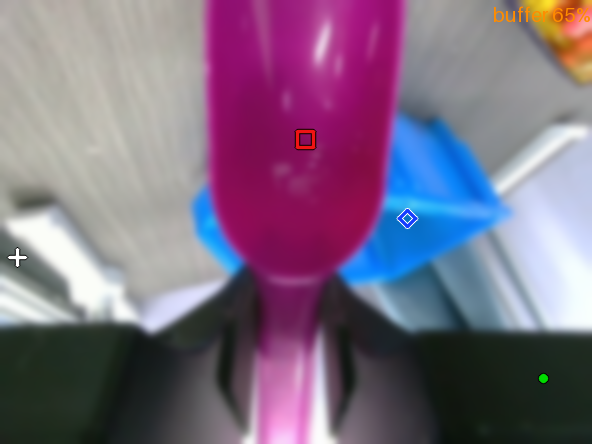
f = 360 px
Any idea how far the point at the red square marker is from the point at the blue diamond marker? approximately 314 mm
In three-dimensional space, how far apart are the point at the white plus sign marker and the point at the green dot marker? approximately 469 mm
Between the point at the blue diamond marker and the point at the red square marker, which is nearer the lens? the point at the red square marker
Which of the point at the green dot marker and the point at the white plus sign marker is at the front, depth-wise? the point at the green dot marker
